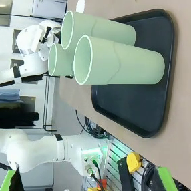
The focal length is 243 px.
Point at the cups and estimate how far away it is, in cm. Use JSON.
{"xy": [118, 63], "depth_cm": 39.9}
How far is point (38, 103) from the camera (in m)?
4.364
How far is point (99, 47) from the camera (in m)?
0.383
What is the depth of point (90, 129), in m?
1.014
